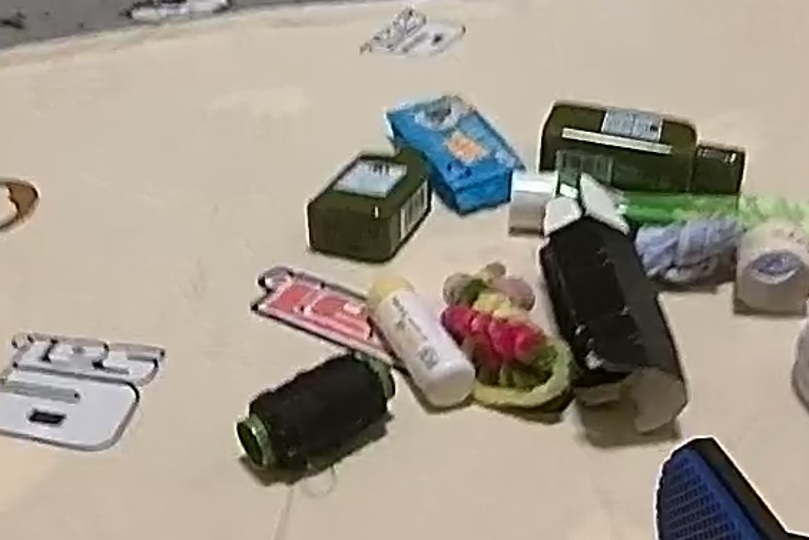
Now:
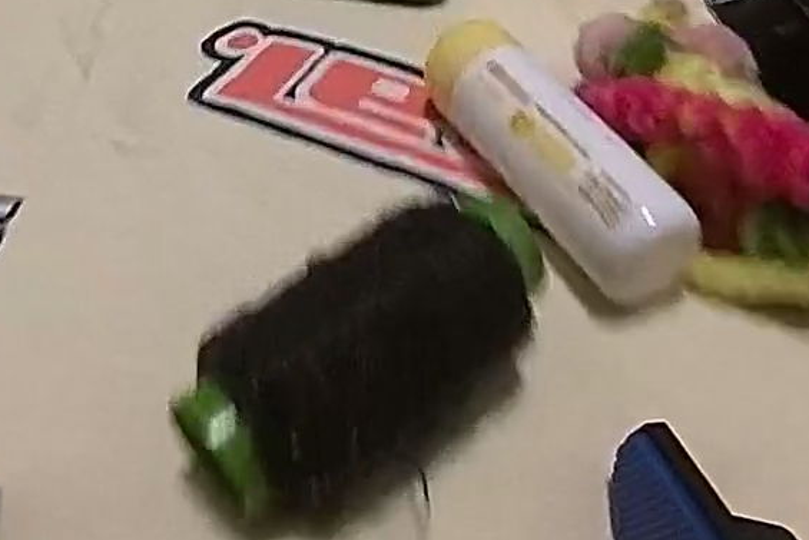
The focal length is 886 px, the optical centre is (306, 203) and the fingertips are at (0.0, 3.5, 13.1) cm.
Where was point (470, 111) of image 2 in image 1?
[383, 320]
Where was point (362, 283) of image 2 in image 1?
[314, 382]
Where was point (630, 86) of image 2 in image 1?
[455, 309]
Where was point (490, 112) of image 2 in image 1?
[390, 320]
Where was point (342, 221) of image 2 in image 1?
[314, 361]
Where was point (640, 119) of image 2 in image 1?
[457, 324]
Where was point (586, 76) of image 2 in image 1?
[447, 302]
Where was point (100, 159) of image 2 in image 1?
[205, 334]
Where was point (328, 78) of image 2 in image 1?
[321, 301]
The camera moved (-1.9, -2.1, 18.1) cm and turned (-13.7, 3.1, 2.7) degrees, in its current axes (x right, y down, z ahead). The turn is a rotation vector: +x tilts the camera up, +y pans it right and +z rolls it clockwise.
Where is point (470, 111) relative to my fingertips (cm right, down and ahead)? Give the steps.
Same point in image 1: (383, 320)
Lens distortion: small
Corrected for the turn = (383, 320) rotated by (13.7, -3.1, -2.7) degrees = (335, 104)
Parallax in x = 335 - 470 = -135 px
Pixels from centre = 335 - 306 = 29 px
Depth = (focal length × move right - pixels from centre × move ahead) / parallax = (886 × (-1.9) - 29 × 18.1) / (-135) = (-1683.4 - 524.9) / (-135) = -2208.3 / (-135) = 16.4 cm
Right of the camera = (x - centre x) × depth / focal length = (470 - 306) × 16.4 / 886 = 3.0 cm
Down from the camera = (y - centre y) × depth / focal length = (111 - 203) × 16.4 / 886 = -1.7 cm
Offset = (right, down, depth) - fingertips = (3.0, -1.7, 16.4) - (0.0, 3.5, 13.1) = (3.0, -5.2, 3.3) cm
Between the fingers? no
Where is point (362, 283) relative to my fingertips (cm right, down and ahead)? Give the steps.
Same point in image 1: (314, 382)
Lens distortion: small
Corrected for the turn = (314, 382) rotated by (13.7, -3.1, -2.7) degrees = (269, 168)
Parallax in y = 168 - 283 = -115 px
Pixels from centre = 168 - 203 = -35 px
Depth = (focal length × move down - pixels from centre × move ahead) / parallax = (886 × (-2.1) - (-35) × 18.1) / (-115) = (-1860.6 - (-633.5)) / (-115) = -1227.1 / (-115) = 10.7 cm
Right of the camera = (x - centre x) × depth / focal length = (362 - 306) × 10.7 / 886 = 0.7 cm
Down from the camera = (y - centre y) × depth / focal length = (283 - 203) × 10.7 / 886 = 1.0 cm
Offset = (right, down, depth) - fingertips = (0.7, 1.0, 10.7) - (0.0, 3.5, 13.1) = (0.7, -2.5, -2.4) cm
Between the fingers? no
